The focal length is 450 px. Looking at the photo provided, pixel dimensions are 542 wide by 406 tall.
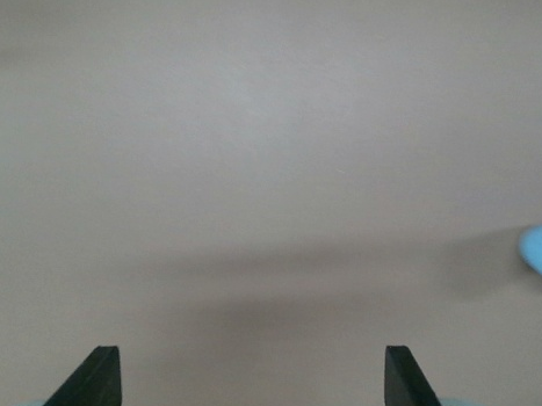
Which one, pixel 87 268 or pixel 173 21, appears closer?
pixel 173 21

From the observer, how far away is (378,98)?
0.54 metres

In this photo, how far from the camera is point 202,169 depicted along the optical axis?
56.0cm

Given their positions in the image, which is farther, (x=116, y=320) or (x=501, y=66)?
(x=116, y=320)

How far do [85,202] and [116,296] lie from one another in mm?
126

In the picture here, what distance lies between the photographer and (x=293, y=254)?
0.57 m

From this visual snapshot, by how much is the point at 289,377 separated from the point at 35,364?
1.087 ft

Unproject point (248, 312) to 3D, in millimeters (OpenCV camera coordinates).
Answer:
(-28, 140, 584)

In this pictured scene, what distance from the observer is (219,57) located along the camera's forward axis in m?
0.54

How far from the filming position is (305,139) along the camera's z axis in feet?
1.81

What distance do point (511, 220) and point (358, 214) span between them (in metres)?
0.20

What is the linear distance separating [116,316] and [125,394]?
10.8 centimetres

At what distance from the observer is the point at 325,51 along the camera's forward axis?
537mm

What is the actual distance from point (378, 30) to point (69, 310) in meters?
0.52

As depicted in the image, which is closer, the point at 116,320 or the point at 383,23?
the point at 383,23

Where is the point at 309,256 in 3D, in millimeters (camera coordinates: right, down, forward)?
(49, 68, 573)

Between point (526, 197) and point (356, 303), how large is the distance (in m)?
0.25

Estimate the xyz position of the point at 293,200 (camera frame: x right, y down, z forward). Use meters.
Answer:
(0.028, -0.004, 0.563)

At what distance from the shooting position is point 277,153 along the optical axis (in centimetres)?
55.5

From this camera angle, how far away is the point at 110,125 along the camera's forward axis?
553mm

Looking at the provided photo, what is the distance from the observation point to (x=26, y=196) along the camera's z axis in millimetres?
567
